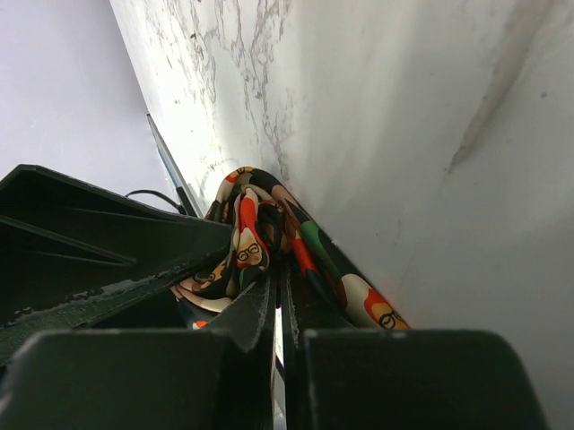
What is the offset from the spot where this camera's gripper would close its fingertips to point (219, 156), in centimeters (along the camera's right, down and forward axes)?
(-3.9, -5.8, 6.9)

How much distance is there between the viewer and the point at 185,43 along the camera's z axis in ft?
0.613

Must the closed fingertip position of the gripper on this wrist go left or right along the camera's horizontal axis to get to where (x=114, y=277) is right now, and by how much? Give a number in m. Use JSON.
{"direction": "left", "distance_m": 0.054}

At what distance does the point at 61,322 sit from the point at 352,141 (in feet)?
0.328

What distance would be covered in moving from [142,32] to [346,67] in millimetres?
317

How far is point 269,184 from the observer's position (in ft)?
0.452

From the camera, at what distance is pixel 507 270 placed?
0.180 ft

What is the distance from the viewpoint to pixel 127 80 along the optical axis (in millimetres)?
620

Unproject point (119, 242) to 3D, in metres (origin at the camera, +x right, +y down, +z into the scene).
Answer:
(-0.059, 0.009, 0.124)

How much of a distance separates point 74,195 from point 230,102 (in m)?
0.073

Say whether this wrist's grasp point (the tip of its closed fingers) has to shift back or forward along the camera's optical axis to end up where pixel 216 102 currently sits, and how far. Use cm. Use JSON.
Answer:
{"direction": "forward", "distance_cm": 2.7}

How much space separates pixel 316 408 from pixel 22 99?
0.710m

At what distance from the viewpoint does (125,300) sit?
113mm

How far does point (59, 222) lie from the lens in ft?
0.418

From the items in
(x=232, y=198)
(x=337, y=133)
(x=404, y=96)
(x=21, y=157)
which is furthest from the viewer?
(x=21, y=157)

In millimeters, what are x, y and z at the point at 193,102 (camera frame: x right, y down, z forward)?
(-60, -74, 227)

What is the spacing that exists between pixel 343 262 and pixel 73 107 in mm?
664

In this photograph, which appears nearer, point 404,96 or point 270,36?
point 404,96

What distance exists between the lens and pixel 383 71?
0.063 m

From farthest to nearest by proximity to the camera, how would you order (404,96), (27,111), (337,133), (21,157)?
(21,157) > (27,111) > (337,133) > (404,96)

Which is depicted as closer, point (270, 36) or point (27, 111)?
point (270, 36)

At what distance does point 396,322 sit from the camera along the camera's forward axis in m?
0.091

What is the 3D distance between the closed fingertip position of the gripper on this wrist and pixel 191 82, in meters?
0.130

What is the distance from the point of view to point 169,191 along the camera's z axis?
2.662ft

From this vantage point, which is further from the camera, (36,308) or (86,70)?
(86,70)

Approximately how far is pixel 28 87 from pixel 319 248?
647mm

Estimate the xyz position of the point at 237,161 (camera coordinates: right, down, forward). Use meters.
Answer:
(-0.025, -0.028, 0.184)
